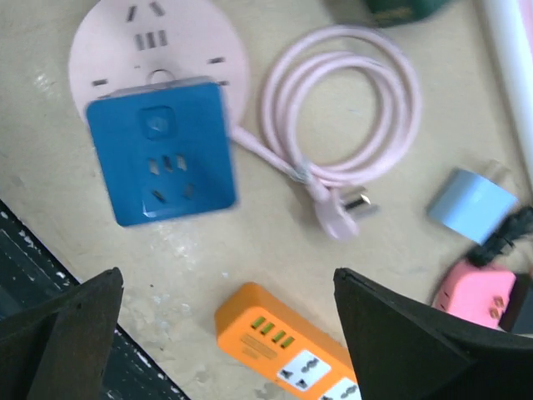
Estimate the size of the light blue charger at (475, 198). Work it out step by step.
Real size: about 4.2 cm
Endpoints: (456, 232), (487, 179)
Apparent size = sqrt((487 - 456)^2 + (232 - 179)^2) = 61 px
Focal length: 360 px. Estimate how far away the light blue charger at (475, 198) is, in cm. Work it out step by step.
Depth = focal length * real size / apparent size = 360 * 4.2 / 61 = 24.8 cm
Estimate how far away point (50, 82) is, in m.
0.22
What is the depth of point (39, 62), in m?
0.22
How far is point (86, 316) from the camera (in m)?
0.10
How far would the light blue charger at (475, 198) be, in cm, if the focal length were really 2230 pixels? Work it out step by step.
Depth = focal length * real size / apparent size = 2230 * 4.2 / 61 = 153.5 cm
